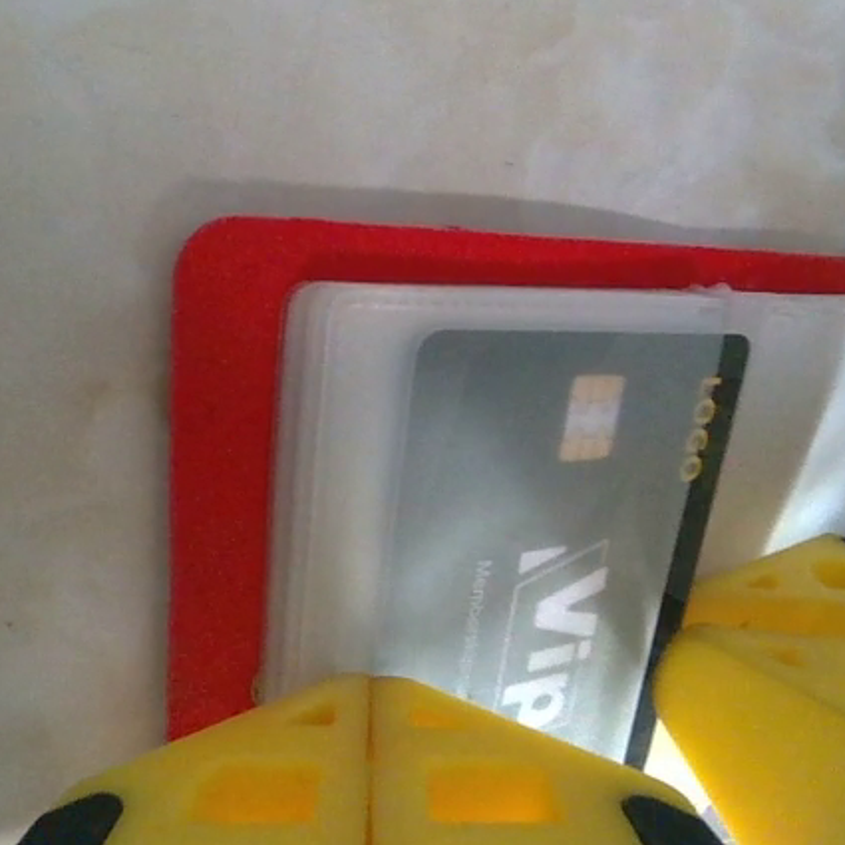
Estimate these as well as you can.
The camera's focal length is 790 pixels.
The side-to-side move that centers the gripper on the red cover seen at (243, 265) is 1.2 centimetres left.
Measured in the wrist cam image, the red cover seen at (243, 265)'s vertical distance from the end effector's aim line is 5.3 centimetres up.
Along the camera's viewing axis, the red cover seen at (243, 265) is 7.4 centimetres out.
